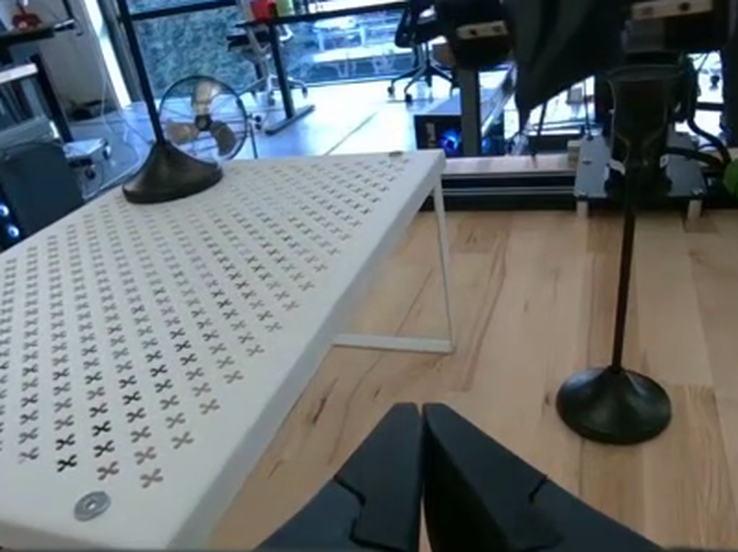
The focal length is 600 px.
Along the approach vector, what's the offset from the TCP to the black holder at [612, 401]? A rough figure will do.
Approx. 25 centimetres.
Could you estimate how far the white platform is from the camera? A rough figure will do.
Estimated at 23 centimetres.
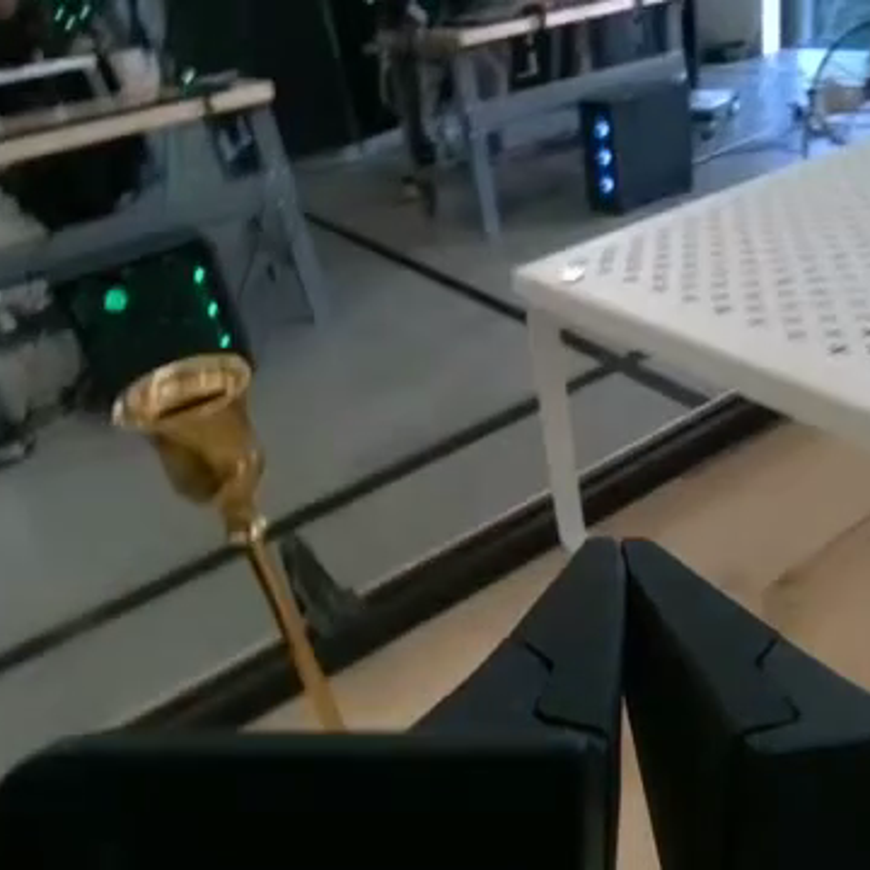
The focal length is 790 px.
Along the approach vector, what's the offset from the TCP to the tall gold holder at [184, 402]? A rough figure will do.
Approx. 9 centimetres.
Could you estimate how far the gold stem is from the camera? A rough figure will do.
Estimated at 23 centimetres.
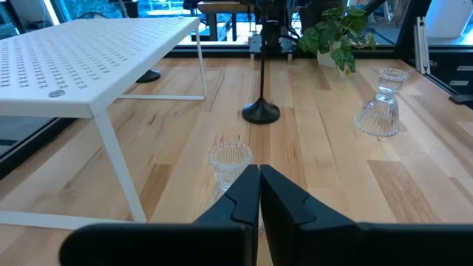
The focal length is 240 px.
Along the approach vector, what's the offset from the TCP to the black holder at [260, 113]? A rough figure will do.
Approx. 32 centimetres.
